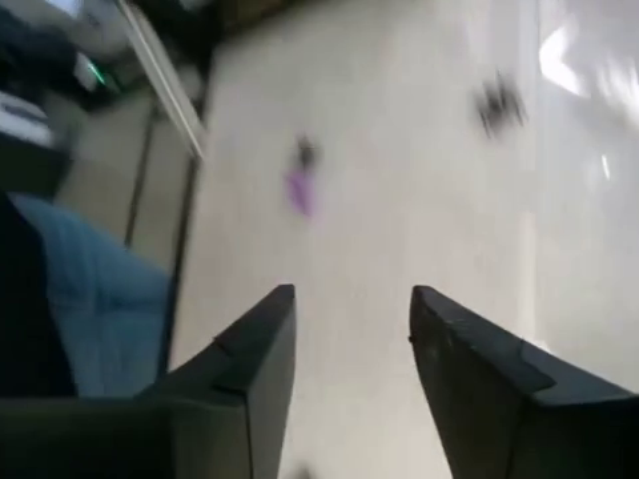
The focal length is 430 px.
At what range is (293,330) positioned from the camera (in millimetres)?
95

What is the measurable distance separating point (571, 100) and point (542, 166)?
0.129 feet

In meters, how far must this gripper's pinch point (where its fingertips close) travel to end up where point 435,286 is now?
0.160

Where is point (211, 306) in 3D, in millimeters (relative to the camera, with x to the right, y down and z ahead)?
(-95, 59, 380)

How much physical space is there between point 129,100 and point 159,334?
368 millimetres

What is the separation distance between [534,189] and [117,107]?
597 mm

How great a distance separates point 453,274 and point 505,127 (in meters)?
0.092

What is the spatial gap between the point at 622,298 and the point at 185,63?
45.2 centimetres

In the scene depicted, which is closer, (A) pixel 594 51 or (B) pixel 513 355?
(B) pixel 513 355

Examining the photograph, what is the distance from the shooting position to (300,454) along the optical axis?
0.957 ft

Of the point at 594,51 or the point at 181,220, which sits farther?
the point at 181,220

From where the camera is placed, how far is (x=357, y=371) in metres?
0.278

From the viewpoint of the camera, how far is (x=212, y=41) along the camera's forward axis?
44.9cm

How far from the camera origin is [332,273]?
307mm

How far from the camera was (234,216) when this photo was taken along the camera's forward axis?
387 mm

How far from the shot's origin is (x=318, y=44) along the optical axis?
366 millimetres

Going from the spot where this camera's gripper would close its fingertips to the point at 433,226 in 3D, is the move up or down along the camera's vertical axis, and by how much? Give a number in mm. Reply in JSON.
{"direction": "up", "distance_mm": 26}

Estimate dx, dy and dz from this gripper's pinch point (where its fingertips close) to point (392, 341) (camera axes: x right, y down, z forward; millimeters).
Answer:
(34, 45, 159)

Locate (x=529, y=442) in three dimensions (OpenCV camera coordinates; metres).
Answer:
(0.029, 0.028, 0.059)

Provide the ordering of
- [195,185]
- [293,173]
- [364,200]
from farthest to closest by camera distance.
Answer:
[195,185] > [293,173] > [364,200]

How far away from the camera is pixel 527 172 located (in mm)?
239

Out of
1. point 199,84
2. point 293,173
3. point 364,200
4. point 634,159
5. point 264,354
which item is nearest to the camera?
point 264,354

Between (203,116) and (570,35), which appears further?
(203,116)

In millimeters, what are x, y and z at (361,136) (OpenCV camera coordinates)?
(31, -76, 317)

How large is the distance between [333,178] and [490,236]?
126mm

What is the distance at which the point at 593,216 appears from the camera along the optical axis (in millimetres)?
215

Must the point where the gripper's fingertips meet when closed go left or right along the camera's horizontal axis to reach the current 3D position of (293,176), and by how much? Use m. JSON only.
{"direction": "left", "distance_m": 0.032}
